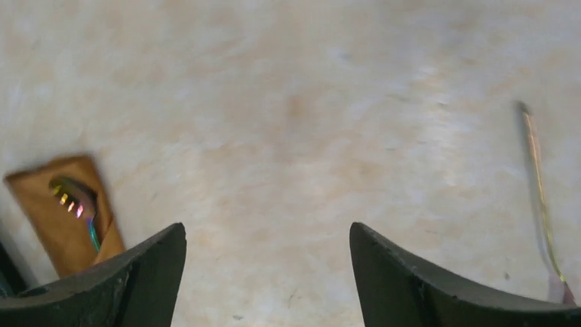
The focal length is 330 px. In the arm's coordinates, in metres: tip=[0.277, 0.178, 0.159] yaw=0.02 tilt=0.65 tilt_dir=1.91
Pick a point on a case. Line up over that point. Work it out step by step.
Case: pixel (58, 215)
Going straight down, the gripper lands at: (308, 165)
Offset right in the picture ≈ -0.255 m
Offset up in the picture ≈ -0.063 m
Picture right, in the arm's axes = (cos(yaw), sin(yaw)) = (cos(0.02), sin(0.02)) = (1.000, 0.020)
Picture up, in the arm's axes = (-sin(yaw), cos(yaw)) = (-0.020, 1.000)
Move = offset right * picture right + offset up * picture up = -0.255 * (1.000, 0.020) + (-0.063) * (-0.020, 1.000) = (-0.254, -0.068) m
New position = tip + move = (0.277, 0.178) + (-0.254, -0.068) = (0.023, 0.110) m
Length of the move = sqrt((-0.254)^2 + (-0.068)^2) = 0.263 m
Lined up to begin with (within 0.02 m)? 0.263 >= 0.02, so no
